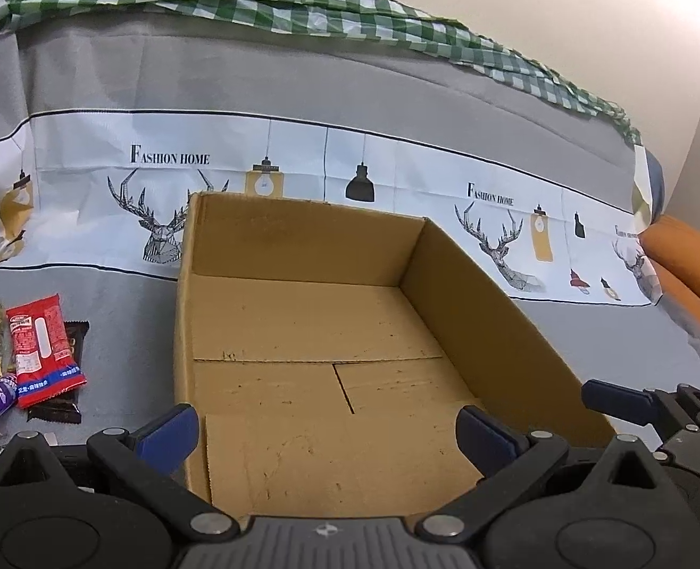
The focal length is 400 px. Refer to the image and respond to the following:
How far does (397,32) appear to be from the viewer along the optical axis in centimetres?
60.7

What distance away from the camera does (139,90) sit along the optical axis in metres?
0.488

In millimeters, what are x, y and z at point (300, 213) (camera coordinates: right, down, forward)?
(-53, -77, 422)

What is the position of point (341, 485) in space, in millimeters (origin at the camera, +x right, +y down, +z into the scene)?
(-5, 149, 267)

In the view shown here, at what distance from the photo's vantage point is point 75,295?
0.362m

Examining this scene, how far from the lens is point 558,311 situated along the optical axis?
69.4cm

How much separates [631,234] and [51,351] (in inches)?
55.25

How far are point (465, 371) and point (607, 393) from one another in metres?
0.210

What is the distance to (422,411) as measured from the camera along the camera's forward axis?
1.158 ft

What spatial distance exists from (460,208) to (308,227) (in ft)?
1.397

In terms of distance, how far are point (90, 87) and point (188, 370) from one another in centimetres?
52.0

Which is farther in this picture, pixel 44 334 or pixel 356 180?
pixel 356 180

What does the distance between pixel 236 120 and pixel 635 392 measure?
1.991ft

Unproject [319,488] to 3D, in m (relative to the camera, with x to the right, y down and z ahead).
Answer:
(-0.021, 0.148, 0.260)

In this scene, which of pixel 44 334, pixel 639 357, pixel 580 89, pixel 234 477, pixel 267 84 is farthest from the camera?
pixel 580 89

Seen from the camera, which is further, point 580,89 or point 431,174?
point 580,89

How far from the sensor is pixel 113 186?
50.5 centimetres

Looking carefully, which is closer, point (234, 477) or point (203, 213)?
point (234, 477)

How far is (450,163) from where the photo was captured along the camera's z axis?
0.736m

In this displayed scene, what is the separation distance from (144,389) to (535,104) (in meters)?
0.932

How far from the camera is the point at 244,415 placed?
0.299m

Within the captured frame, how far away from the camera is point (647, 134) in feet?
3.680

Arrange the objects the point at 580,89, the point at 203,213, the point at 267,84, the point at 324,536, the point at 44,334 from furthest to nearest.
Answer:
the point at 580,89
the point at 267,84
the point at 203,213
the point at 44,334
the point at 324,536
